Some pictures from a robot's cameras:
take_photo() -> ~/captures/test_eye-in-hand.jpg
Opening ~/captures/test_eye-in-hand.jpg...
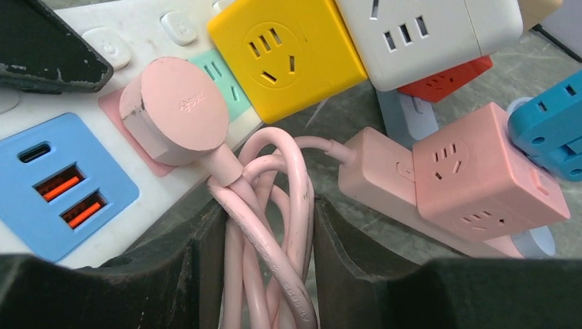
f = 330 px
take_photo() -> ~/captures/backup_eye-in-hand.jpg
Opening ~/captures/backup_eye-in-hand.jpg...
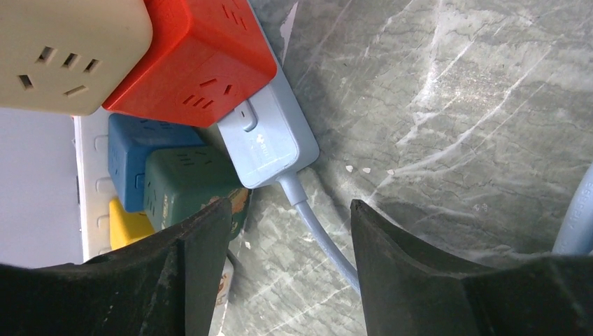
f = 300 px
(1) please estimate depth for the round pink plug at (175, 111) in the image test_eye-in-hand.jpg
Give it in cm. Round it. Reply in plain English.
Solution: The camera is 10 centimeters from the round pink plug at (175, 111) in the image test_eye-in-hand.jpg.
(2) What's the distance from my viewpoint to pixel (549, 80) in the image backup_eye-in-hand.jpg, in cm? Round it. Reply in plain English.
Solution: 10 centimeters from the camera.
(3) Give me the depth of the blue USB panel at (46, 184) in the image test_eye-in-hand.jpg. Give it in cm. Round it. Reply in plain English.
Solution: Roughly 9 centimeters from the viewpoint.
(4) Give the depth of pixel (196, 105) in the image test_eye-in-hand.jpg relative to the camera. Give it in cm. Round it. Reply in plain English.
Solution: Looks like 11 centimeters.
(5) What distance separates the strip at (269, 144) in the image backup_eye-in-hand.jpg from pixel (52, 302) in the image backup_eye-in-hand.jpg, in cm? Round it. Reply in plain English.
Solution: roughly 12 centimeters
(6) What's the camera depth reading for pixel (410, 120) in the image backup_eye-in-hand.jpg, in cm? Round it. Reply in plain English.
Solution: Somewhere near 14 centimeters.
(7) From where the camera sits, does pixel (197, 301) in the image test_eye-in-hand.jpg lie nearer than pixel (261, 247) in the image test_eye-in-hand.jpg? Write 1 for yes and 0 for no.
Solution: 1
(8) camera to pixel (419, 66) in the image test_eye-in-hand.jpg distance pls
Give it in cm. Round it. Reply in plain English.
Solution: Maybe 13 centimeters.
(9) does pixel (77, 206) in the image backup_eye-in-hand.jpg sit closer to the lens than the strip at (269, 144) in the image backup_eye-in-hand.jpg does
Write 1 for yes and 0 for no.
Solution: 0
